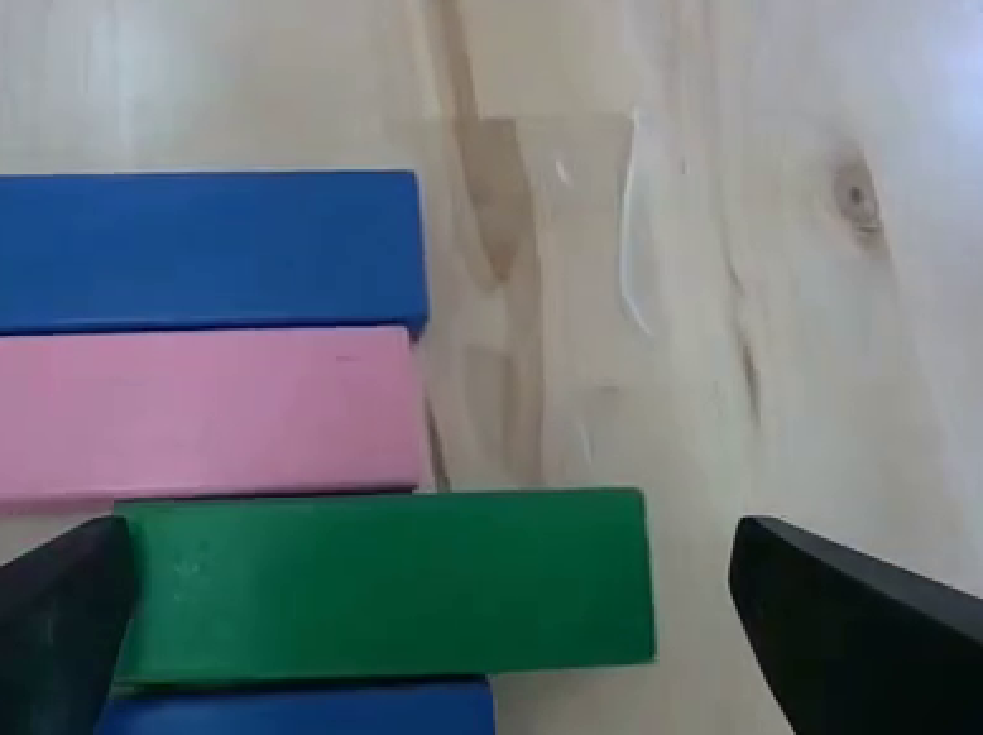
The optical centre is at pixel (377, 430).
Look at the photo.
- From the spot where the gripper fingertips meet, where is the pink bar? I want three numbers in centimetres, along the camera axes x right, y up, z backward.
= -5.6, 1.8, -0.4
